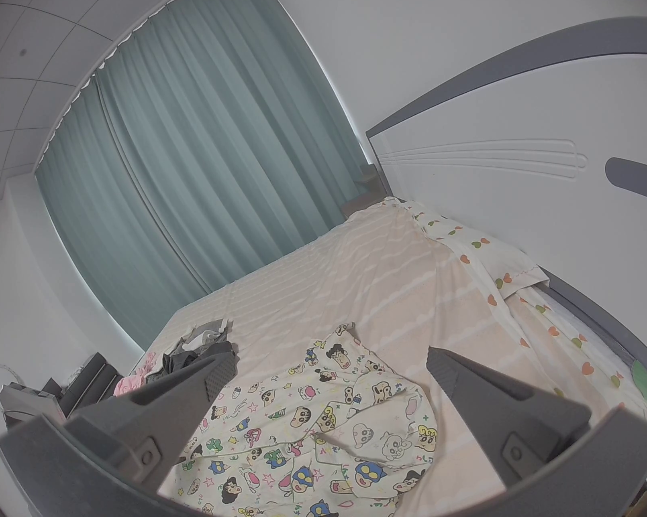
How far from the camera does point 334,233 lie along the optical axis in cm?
122.6

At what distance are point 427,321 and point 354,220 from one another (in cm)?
92.0

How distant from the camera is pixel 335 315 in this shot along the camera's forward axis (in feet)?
1.893

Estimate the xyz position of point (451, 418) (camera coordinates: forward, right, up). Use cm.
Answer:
(23.6, 19.3, -24.4)

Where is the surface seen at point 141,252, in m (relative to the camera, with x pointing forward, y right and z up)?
(1.530, -1.673, 0.042)

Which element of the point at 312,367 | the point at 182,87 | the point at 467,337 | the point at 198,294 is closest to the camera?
the point at 467,337

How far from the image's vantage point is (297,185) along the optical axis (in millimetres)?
1488

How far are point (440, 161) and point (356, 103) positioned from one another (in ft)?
2.464

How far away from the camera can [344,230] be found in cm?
118.9

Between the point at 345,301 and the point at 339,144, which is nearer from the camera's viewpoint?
the point at 345,301

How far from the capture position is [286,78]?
3.856 feet

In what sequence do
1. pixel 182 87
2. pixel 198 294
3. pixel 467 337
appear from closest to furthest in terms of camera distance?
pixel 467 337, pixel 182 87, pixel 198 294

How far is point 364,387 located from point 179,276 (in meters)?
1.910

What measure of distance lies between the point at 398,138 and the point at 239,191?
117.2 centimetres

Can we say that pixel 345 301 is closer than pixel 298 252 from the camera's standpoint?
Yes

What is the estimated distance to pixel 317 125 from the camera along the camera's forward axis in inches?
53.03

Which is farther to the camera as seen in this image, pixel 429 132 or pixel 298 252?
pixel 298 252

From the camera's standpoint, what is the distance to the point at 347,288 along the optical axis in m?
0.631

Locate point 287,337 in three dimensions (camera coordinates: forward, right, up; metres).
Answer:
(0.622, -0.111, -0.248)

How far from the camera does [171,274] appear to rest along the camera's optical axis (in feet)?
5.406

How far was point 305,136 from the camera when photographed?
1379 millimetres

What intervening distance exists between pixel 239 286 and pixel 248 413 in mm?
976

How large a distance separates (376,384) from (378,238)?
0.474m
